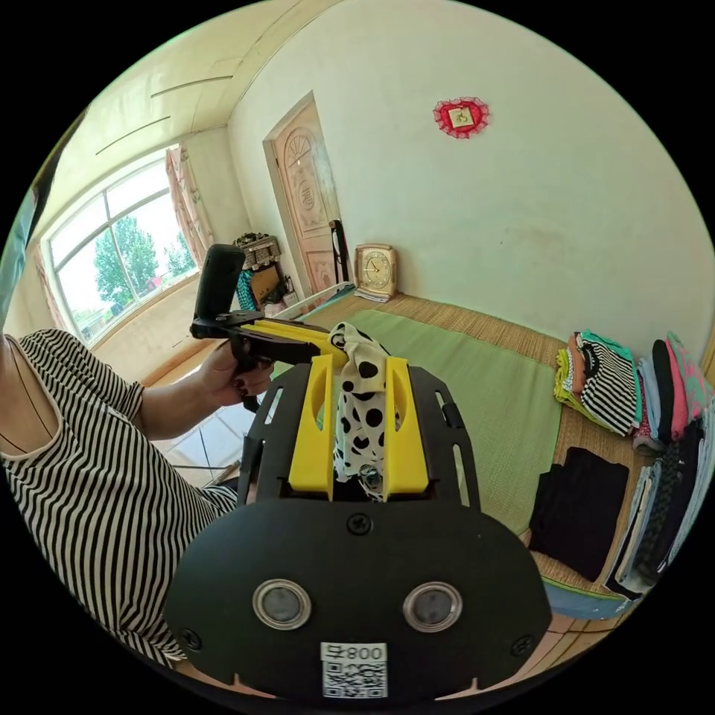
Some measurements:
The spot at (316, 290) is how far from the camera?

That's 2.39 metres.

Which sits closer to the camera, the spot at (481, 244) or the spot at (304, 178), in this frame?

The nearer one is the spot at (481, 244).

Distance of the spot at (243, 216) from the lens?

That's 2.33 metres.

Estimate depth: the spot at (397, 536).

The depth is 0.04 metres.

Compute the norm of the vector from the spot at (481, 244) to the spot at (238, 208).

I'd say 3.17 metres.

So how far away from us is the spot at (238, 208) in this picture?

Roughly 2.23 metres from the viewpoint.

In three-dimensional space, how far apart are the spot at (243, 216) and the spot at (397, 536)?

Around 3.59 metres, point to point.

